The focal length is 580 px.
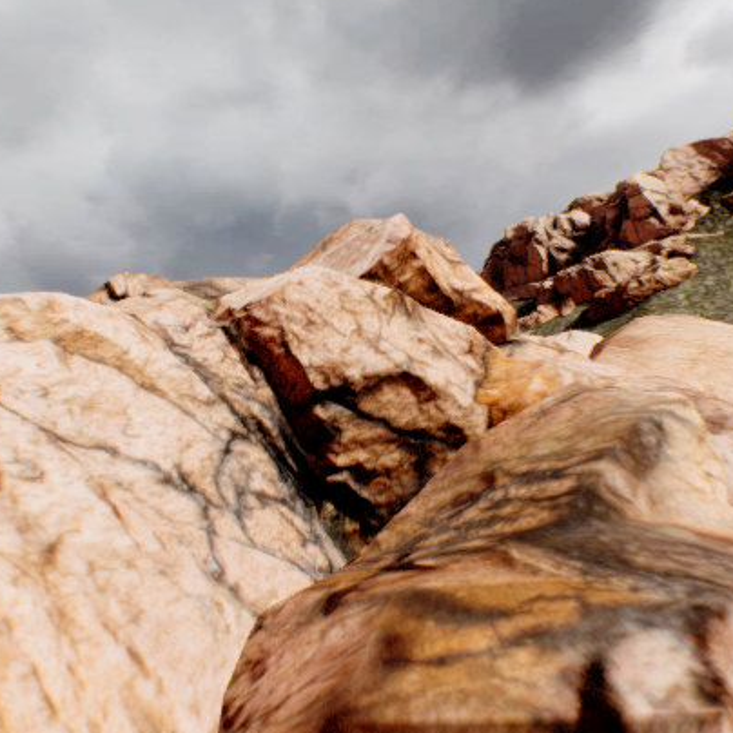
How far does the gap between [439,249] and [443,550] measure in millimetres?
18613

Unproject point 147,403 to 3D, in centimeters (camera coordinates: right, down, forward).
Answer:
(-540, 91, 1372)

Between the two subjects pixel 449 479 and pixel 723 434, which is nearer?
pixel 449 479

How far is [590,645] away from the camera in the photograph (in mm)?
6127

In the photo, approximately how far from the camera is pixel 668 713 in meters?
5.09

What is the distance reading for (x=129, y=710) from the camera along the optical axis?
6.53 meters

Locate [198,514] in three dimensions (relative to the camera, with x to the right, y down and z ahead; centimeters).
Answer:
(-367, 318, 1234)

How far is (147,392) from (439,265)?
1387 cm

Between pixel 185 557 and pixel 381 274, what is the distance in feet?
43.9

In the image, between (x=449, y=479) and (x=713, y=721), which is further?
(x=449, y=479)

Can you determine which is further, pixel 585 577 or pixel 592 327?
pixel 592 327

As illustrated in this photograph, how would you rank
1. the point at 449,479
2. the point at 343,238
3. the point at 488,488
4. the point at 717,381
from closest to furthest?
the point at 488,488 < the point at 449,479 < the point at 717,381 < the point at 343,238

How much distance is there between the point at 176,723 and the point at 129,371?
8.92 m

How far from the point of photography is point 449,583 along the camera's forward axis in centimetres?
776

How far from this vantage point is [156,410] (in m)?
13.8

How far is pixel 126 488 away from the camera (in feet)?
36.7

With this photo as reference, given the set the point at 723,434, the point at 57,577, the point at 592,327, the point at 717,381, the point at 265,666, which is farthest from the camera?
the point at 592,327

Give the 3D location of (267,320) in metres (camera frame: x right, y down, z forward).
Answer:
(-3.13, -1.45, 17.71)

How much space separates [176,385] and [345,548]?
6.49m

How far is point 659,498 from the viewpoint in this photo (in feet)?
33.3

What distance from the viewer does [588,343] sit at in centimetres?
4470

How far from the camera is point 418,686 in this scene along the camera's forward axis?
622 cm

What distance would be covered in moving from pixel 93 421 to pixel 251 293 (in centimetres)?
831
